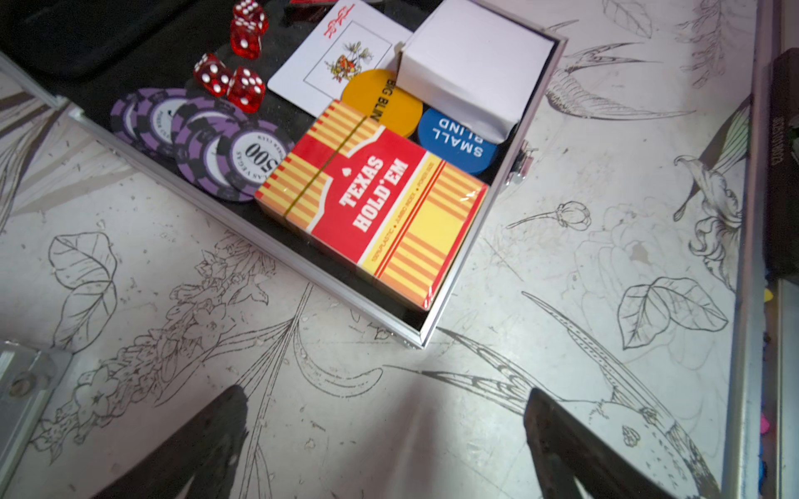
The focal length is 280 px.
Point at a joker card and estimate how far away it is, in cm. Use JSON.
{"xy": [337, 52], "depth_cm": 17.6}
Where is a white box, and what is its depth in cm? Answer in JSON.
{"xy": [471, 60], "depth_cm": 15.5}
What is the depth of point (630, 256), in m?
0.16
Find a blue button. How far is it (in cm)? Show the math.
Pixel: (454, 137)
Endpoints: (419, 123), (490, 164)
Size in pixels = √((490 - 419)² + (164 - 123)²) = 82 px
Physical size ≈ 4.5 cm
Depth = focal length · physical size / size in pixels = 280 · 4.5 / 82 = 15.4 cm
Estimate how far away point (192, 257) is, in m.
0.15
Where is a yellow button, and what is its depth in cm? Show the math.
Pixel: (376, 103)
Endpoints: (352, 78), (421, 118)
Size in pixels = √((421 - 352)² + (118 - 78)²) = 80 px
Physical size ≈ 4.7 cm
Depth = focal length · physical size / size in pixels = 280 · 4.7 / 80 = 16.4 cm
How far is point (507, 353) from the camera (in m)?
0.14
